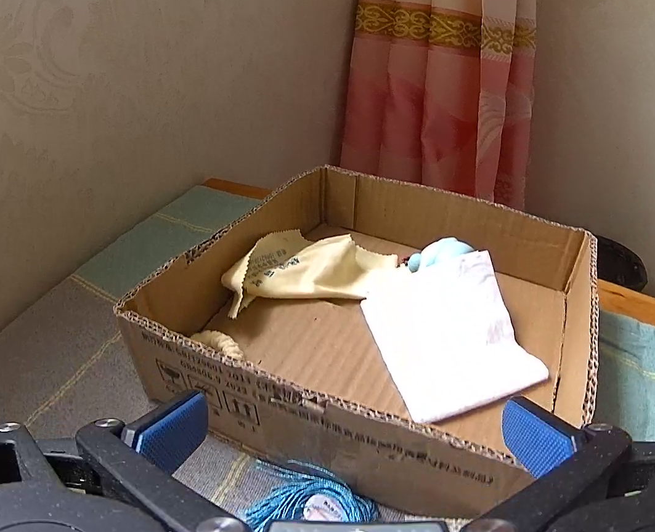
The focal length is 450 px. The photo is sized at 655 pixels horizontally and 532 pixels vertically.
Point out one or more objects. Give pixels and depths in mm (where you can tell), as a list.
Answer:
- white cloth (453, 343): 286 mm
- cream fluffy ring (215, 341)
- yellow cloth (299, 269): 353 mm
- light blue soft toy (440, 252): 333 mm
- open cardboard box (348, 423): 190 mm
- blue tassel (305, 500): 225 mm

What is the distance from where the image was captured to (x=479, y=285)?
0.311m

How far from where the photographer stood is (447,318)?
0.296 meters

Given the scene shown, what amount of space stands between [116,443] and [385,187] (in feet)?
1.146

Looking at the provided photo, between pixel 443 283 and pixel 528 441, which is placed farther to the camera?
pixel 443 283

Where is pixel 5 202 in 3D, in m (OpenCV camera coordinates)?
(-0.277, -0.058, 0.321)

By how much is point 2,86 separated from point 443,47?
658 millimetres

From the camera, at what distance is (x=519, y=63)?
2.516 feet

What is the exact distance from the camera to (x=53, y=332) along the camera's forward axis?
1.080 feet

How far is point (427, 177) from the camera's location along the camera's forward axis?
815mm

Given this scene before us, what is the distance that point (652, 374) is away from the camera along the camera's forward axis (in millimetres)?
295

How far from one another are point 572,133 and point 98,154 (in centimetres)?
104.8

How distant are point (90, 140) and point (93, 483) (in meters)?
0.395

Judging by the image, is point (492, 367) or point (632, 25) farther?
point (632, 25)

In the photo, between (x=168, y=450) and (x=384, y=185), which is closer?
(x=168, y=450)

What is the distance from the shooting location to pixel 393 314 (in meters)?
0.307

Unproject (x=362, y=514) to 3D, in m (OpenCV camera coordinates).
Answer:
(0.017, 0.128, 0.212)

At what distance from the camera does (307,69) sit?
0.698m
